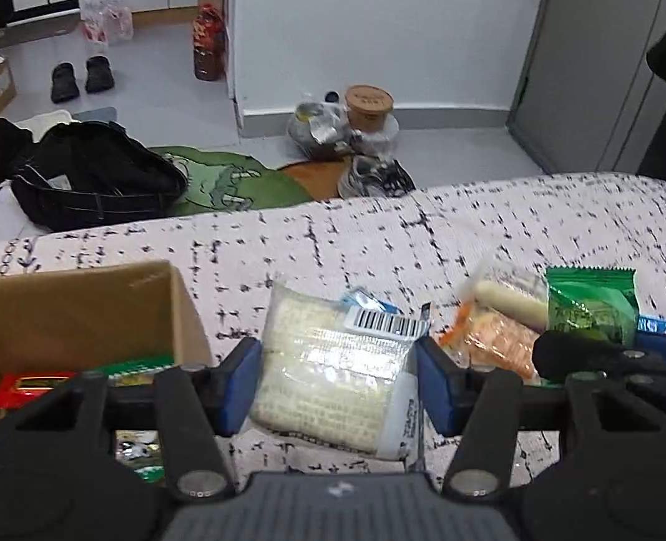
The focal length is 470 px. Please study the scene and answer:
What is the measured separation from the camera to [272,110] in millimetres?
1329

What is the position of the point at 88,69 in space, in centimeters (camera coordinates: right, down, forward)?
(-93.1, -74.3, 146.6)

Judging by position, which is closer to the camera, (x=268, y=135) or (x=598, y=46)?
(x=598, y=46)

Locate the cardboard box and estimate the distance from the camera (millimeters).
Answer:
(51, 314), 230 millimeters

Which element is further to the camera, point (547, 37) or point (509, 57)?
point (509, 57)

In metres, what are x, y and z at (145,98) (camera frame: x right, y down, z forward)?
(-0.669, -0.601, 1.476)

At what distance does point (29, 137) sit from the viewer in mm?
1191

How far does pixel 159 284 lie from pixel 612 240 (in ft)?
1.26

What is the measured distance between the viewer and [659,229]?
1.366ft

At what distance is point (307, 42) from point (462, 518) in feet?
4.46

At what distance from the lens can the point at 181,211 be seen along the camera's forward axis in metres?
1.07

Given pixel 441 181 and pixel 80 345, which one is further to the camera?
pixel 441 181

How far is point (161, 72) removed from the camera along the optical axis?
5.308 ft

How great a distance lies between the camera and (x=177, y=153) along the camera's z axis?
4.106ft

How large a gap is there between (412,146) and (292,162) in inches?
15.56

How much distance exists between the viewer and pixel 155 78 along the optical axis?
62.06 inches

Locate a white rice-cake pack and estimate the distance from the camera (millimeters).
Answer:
(332, 382), 143 millimeters

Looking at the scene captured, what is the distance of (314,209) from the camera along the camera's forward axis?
1.353 feet

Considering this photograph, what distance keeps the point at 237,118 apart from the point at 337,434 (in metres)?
1.36

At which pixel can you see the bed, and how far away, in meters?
(563,220), 0.409 meters
